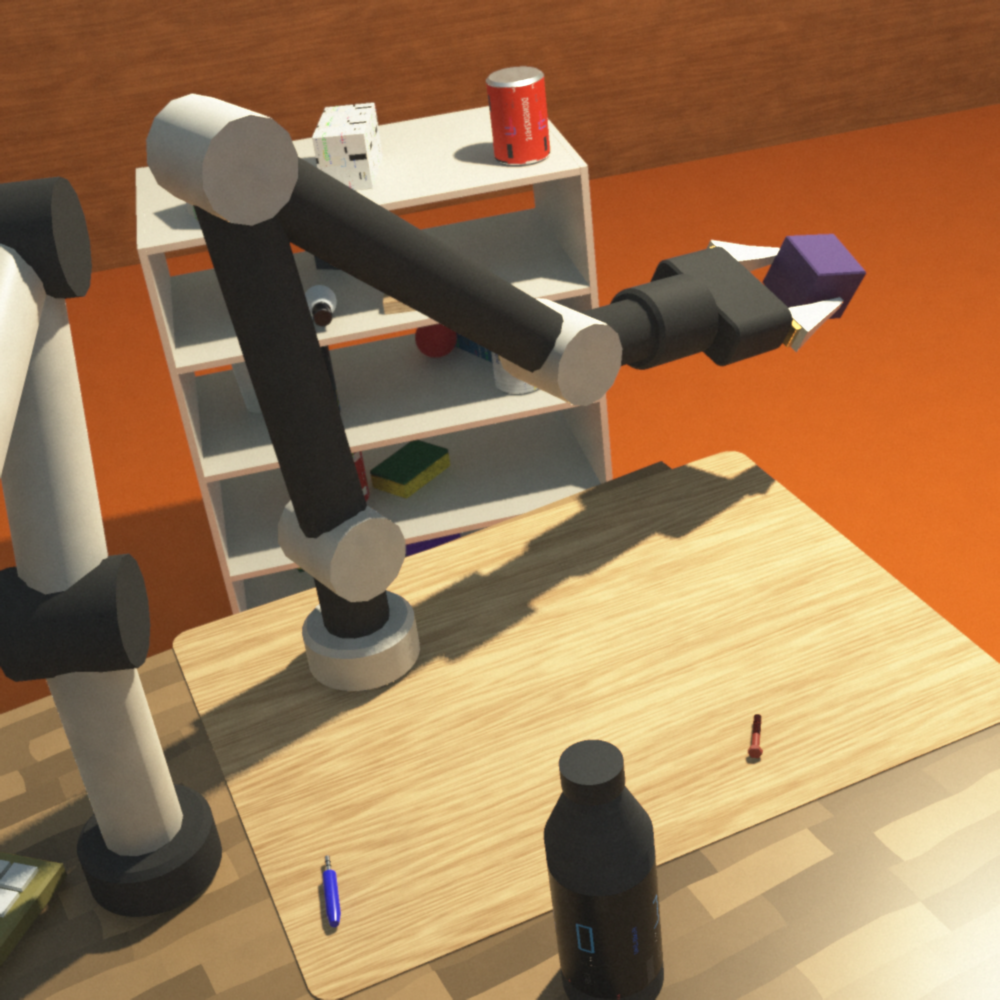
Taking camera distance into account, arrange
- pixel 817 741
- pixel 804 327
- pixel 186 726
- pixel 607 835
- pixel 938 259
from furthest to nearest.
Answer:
pixel 938 259
pixel 804 327
pixel 186 726
pixel 817 741
pixel 607 835

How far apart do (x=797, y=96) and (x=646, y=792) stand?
366.4 cm

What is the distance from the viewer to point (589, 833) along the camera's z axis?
26.09 inches

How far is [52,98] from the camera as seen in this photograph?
3729mm

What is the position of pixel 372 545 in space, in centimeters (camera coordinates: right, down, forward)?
(-8.0, 2.9, 90.6)

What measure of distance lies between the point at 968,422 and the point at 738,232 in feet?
3.58

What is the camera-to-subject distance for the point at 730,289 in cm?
106.0

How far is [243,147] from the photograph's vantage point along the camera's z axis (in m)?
0.75

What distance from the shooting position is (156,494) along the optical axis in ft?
9.64

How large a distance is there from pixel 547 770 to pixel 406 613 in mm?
155

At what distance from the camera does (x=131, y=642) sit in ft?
2.40

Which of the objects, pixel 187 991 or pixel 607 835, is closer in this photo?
pixel 607 835

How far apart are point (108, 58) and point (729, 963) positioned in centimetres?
345.6

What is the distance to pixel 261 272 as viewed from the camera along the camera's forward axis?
795 mm

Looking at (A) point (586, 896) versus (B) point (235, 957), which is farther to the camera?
(B) point (235, 957)

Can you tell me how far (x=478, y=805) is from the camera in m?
0.85

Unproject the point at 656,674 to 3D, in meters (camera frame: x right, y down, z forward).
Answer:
(0.101, 0.113, 0.936)
